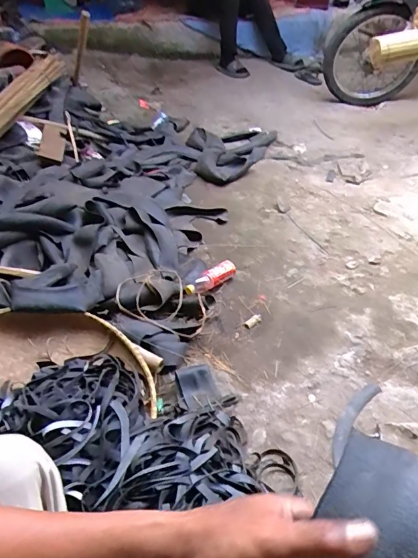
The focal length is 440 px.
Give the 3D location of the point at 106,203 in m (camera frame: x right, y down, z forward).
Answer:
(-0.329, -0.243, 1.406)

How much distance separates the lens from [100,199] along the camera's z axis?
4.632 feet

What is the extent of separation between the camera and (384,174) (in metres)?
1.820

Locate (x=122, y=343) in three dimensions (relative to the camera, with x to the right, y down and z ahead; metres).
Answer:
(-0.205, 0.151, 1.032)

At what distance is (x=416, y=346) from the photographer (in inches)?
44.78

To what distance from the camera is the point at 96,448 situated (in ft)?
2.658

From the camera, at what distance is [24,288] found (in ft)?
3.330

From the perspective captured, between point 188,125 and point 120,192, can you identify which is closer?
point 120,192

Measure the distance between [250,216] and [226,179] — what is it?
28.6 cm

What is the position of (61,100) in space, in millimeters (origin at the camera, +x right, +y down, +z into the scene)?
(-582, -701, 1719)

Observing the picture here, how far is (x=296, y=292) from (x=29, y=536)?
1.105 metres

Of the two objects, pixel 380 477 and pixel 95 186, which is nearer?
pixel 380 477

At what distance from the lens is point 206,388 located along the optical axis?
40.52 inches

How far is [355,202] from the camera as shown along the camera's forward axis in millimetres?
1683

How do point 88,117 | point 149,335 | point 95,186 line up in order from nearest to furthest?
point 149,335 < point 95,186 < point 88,117

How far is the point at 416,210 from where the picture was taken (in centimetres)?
161.7

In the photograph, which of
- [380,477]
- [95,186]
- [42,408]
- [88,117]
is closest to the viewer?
[380,477]

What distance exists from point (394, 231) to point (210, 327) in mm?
781

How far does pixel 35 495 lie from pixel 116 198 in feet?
3.919

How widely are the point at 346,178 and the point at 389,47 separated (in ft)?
1.800

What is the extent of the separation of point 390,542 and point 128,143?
5.563 feet

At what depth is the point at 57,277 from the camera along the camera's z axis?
3.625ft

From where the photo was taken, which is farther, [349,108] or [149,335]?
[349,108]
